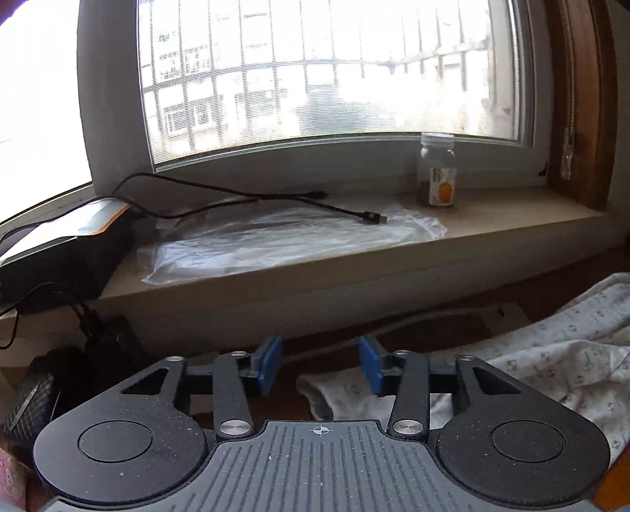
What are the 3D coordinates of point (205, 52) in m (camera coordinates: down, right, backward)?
(-0.256, -0.135, -0.251)

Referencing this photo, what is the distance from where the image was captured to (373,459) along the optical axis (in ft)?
0.159

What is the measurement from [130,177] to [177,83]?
123 millimetres

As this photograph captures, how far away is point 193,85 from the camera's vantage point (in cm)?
26.8

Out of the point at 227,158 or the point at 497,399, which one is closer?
the point at 497,399

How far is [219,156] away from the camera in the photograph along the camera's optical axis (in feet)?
0.972

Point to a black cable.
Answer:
[280,196]

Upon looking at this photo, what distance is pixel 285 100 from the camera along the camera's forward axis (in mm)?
307

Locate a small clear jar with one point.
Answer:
(437, 173)

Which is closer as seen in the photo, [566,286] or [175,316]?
[175,316]

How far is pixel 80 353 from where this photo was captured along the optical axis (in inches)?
9.69

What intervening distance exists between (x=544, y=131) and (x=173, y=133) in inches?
23.00

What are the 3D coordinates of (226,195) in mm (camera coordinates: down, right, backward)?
(-83, -103, -298)

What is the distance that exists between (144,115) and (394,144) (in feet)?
0.984

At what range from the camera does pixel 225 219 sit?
282mm

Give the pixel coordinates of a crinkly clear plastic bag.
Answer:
(283, 243)

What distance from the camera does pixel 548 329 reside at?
25.8 cm

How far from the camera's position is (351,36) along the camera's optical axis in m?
0.280

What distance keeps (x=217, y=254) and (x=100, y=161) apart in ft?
0.694

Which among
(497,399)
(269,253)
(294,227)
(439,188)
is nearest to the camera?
(497,399)
